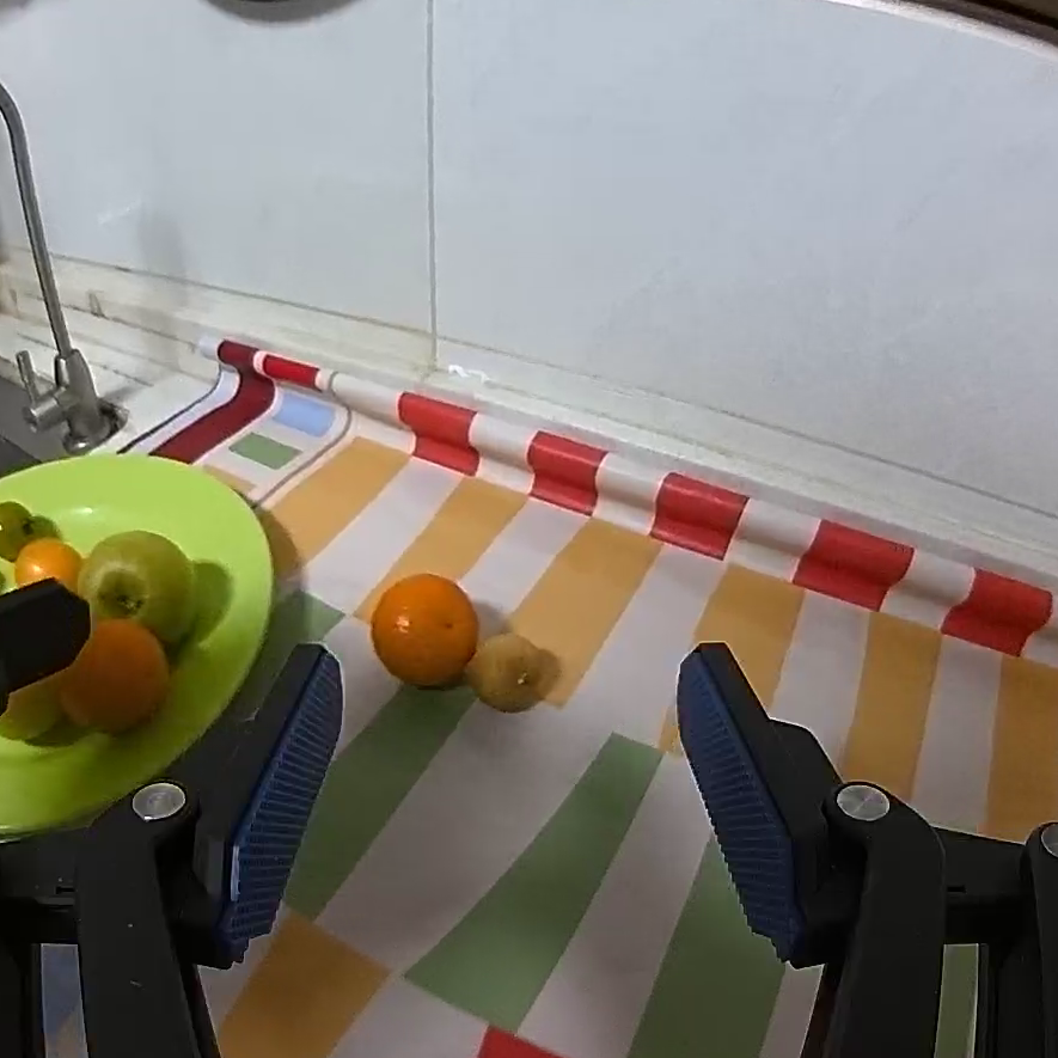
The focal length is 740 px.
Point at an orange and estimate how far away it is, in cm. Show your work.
Pixel: (422, 621)
Endpoints: (424, 574), (424, 686)
Span in pixels = 686 - 574 = 112 px
True span ~ 4.1 cm
Distance from the camera = focal length * true span / span in pixels = 740 * 4.1 / 112 = 27.1 cm
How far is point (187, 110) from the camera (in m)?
0.379
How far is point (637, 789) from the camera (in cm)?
23.4
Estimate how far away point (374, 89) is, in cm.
31.8
